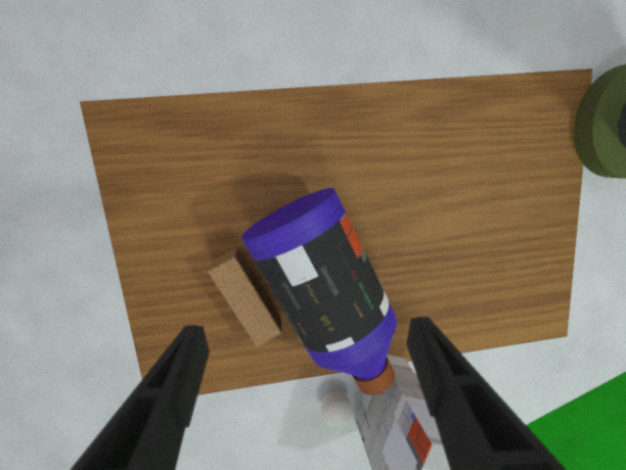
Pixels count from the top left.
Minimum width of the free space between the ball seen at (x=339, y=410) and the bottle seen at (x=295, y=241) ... 2.7 centimetres
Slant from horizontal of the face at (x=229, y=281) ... 0°
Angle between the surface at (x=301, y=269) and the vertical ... 76°
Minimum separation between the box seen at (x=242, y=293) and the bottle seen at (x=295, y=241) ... 1.2 centimetres
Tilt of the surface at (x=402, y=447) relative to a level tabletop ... 90°
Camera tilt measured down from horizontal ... 75°
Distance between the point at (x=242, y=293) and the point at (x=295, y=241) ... 7.2 centimetres
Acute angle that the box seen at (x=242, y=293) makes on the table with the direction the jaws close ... 64°
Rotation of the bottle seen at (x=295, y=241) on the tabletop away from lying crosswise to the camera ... 63°
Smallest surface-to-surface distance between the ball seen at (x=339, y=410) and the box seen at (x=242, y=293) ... 7.8 centimetres
